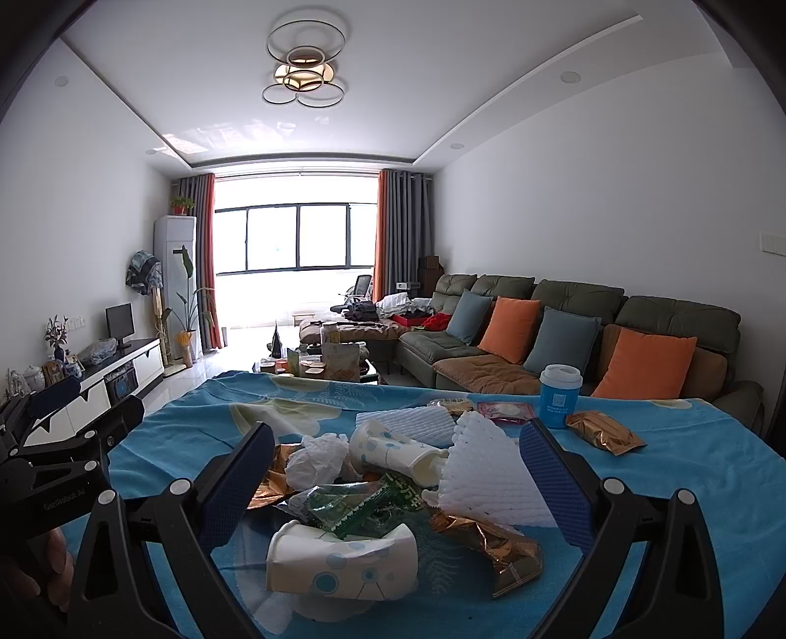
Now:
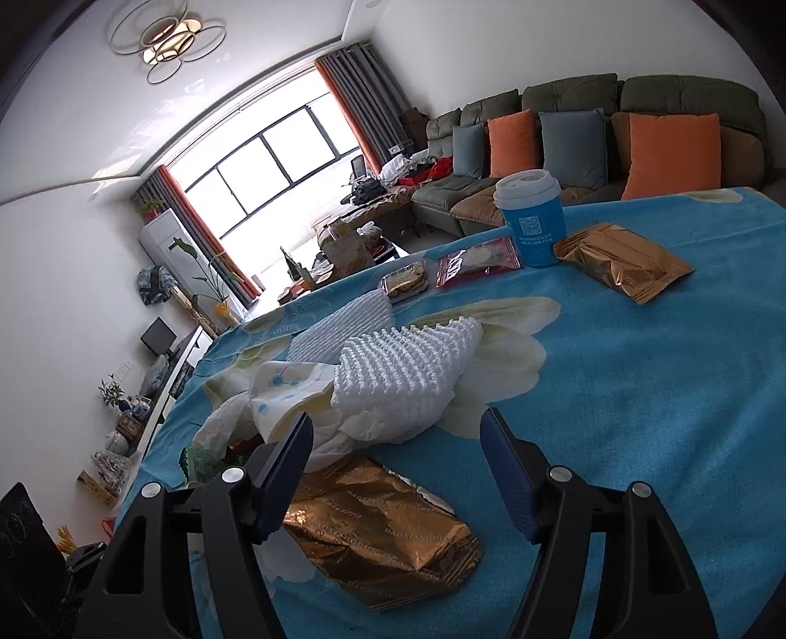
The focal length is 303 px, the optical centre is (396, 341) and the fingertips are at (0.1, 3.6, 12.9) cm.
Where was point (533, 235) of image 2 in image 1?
[557, 407]
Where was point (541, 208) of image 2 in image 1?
[569, 391]
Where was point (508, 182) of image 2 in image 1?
[553, 368]
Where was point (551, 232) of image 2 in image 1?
[568, 408]
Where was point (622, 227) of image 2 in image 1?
[606, 415]
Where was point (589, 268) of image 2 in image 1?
[585, 434]
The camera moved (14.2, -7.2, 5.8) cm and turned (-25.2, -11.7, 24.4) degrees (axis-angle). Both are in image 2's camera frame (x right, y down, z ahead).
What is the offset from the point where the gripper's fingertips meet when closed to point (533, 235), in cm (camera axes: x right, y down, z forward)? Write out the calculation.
In image 1: (557, 407)
Lens distortion: too large to triangulate
Depth ≈ 21.5 cm
Right of the camera ≈ 11.1 cm
Down from the camera ≈ -8.5 cm
From the fingertips = (right, down, depth) − fingertips = (11.1, -8.5, 21.5) − (0.1, 3.6, 12.9) = (11.0, -12.1, 8.6) cm
Between the fingers? no
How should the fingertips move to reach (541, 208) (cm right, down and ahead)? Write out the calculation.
In image 1: (569, 391)
Lens distortion: too large to triangulate
Depth ≈ 19.7 cm
Right of the camera ≈ 11.1 cm
Down from the camera ≈ -10.2 cm
From the fingertips = (right, down, depth) − fingertips = (11.1, -10.2, 19.7) − (0.1, 3.6, 12.9) = (11.0, -13.8, 6.8) cm
Between the fingers? no
